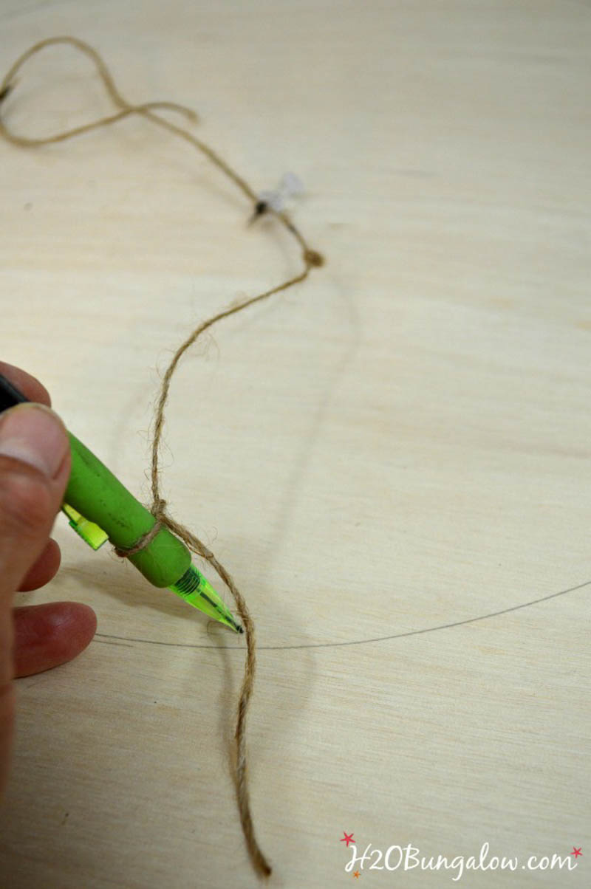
<question>Estimate the distance between the camera and the push pin.
A) 32 centimetres
B) 15 centimetres</question>
<answer>A</answer>
